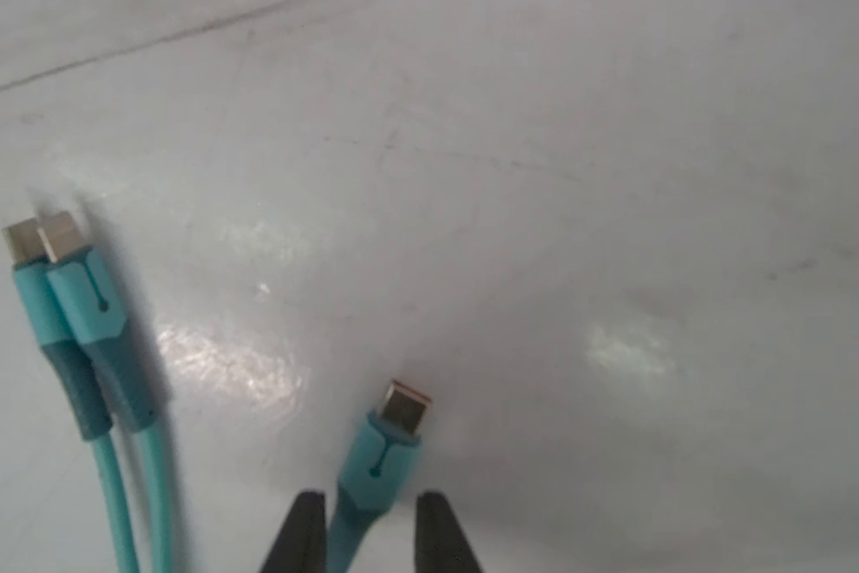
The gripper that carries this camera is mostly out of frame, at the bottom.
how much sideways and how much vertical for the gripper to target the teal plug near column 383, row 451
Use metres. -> Right: 0.002 meters / up: 0.006 meters.
